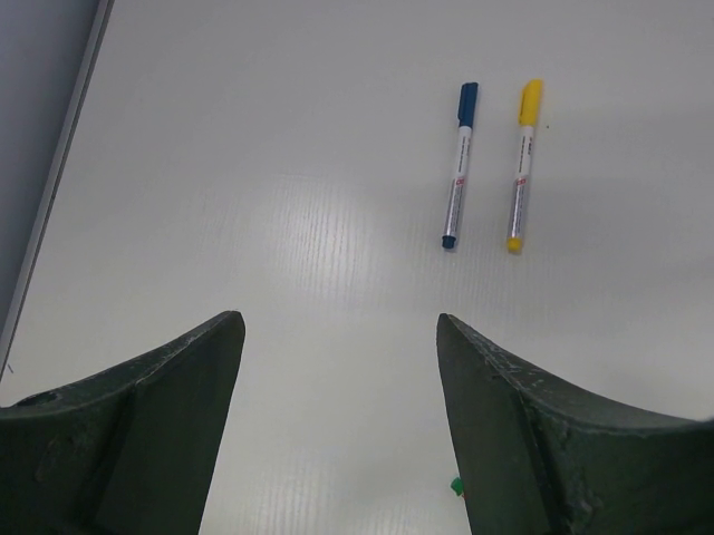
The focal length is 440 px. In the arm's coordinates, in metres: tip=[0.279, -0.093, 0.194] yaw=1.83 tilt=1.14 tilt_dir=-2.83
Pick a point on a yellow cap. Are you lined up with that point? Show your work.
Yellow cap: pixel (533, 88)
Going straight down, the gripper lands at: (390, 359)
Error right in the picture ≈ 0.118 m
Error up in the picture ≈ 0.208 m
Picture right, in the arm's axes = (cos(yaw), sin(yaw)) = (cos(1.83), sin(1.83)) = (-0.256, 0.967)
Picture up, in the arm's axes = (-sin(yaw), cos(yaw)) = (-0.967, -0.256)
Move = error right × picture right + error up × picture up = 0.118 × (-0.256, 0.967) + 0.208 × (-0.967, -0.256) = (-0.231, 0.061) m
Goal = tip + move = (0.279, -0.093) + (-0.231, 0.061) = (0.048, -0.032) m
Length of the move = √((-0.231)² + 0.061²) = 0.239 m
Lined up (within 0.02 m)? 0.239 ≥ 0.02, so no
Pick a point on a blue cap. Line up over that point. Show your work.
Blue cap: pixel (470, 89)
Going straight down, the gripper lands at: (390, 359)
Error right in the picture ≈ 0.069 m
Error up in the picture ≈ 0.211 m
Picture right, in the arm's axes = (cos(yaw), sin(yaw)) = (cos(1.83), sin(1.83)) = (-0.256, 0.967)
Picture up, in the arm's axes = (-sin(yaw), cos(yaw)) = (-0.967, -0.256)
Move = error right × picture right + error up × picture up = 0.069 × (-0.256, 0.967) + 0.211 × (-0.967, -0.256) = (-0.222, 0.013) m
Goal = tip + move = (0.279, -0.093) + (-0.222, 0.013) = (0.057, -0.080) m
Length of the move = √((-0.222)² + 0.013²) = 0.222 m
Lined up already (within 0.02 m)? 0.222 ≥ 0.02, so no
